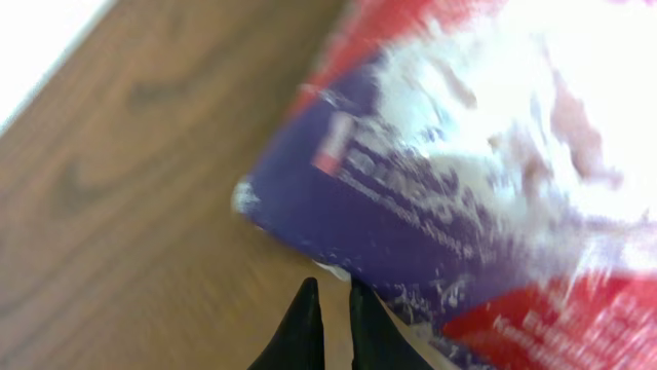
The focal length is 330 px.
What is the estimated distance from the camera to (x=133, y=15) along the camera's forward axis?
20.0 cm

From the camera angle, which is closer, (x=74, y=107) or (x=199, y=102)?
(x=199, y=102)

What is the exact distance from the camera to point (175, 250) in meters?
0.169

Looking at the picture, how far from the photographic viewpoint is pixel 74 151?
199mm

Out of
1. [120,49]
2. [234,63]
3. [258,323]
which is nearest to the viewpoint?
[258,323]

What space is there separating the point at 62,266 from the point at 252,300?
0.124m

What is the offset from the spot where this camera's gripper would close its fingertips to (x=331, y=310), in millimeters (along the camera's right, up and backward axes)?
(3, -19, -47)

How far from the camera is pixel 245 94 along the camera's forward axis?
6.66 inches

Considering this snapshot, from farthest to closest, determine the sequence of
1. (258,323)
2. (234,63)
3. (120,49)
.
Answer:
(120,49) > (234,63) > (258,323)

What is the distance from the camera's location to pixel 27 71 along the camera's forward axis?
0.703 ft

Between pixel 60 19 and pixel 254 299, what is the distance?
21.2 cm

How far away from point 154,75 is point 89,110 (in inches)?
1.95

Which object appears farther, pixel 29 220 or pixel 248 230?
pixel 29 220

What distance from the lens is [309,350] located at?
0.063 meters

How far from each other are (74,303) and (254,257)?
0.377 ft

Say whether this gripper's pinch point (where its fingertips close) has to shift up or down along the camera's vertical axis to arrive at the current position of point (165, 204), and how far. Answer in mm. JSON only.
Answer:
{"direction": "up", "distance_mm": 24}

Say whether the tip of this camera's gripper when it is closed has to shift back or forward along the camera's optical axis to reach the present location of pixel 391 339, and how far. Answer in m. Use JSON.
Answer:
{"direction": "back", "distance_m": 0.035}

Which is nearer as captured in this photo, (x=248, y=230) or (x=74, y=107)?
(x=248, y=230)

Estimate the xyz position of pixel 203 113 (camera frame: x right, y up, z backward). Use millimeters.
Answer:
(-64, 37, -175)

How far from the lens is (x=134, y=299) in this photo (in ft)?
0.565

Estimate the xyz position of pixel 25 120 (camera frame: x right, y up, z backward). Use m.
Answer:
(-0.196, 0.041, -0.216)

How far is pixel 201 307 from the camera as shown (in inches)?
6.31

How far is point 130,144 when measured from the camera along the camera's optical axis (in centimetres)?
18.7

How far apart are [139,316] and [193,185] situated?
73mm

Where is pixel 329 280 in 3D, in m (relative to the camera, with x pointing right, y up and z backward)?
(0.002, -0.042, -0.144)

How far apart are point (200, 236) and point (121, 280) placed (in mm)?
54

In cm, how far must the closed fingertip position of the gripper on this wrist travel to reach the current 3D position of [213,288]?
8.6
